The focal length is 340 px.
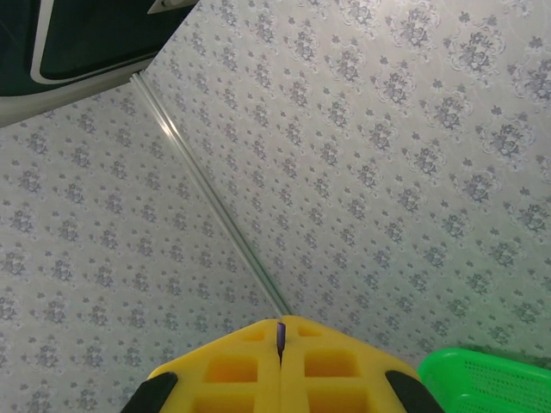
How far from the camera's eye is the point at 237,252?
1.020 metres

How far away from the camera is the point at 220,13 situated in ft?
2.106

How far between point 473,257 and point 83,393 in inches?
32.90

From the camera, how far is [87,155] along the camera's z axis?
2.602ft

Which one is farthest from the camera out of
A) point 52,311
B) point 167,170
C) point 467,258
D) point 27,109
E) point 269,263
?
point 27,109

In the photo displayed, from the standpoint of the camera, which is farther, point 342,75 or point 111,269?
point 111,269

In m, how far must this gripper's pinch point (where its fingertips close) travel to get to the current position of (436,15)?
0.496

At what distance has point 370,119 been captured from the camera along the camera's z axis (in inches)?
22.56

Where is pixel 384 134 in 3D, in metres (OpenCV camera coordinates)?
(0.184, -0.124, 0.573)

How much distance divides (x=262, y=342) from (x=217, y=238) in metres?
0.924

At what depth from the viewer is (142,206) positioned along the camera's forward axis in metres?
0.860

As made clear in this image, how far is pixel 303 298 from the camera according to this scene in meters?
1.014

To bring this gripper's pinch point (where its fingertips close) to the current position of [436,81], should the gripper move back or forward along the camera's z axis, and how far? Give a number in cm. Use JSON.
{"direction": "forward", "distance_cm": 38.7}

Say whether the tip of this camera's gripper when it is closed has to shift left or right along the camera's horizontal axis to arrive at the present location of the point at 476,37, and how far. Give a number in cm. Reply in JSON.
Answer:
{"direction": "right", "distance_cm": 25.4}

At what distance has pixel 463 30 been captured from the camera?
0.430 m

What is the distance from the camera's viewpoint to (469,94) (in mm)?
463

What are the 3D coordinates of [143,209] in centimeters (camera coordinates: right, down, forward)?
(-34.2, 0.7, 86.0)

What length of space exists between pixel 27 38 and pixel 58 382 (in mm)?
2960

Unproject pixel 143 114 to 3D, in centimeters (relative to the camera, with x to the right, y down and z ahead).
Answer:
(-35.7, -24.7, 89.6)

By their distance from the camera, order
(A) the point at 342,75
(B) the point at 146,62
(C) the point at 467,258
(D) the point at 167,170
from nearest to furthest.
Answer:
(A) the point at 342,75 → (C) the point at 467,258 → (D) the point at 167,170 → (B) the point at 146,62

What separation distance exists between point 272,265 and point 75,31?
317.1cm

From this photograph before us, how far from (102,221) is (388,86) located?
0.685 meters

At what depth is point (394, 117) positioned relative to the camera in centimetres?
54.6

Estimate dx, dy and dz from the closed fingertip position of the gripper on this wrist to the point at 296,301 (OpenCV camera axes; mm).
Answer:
(61, 261, 958)

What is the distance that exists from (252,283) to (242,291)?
0.043 meters

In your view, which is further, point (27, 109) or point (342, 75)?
point (27, 109)

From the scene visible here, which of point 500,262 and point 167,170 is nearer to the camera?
point 500,262
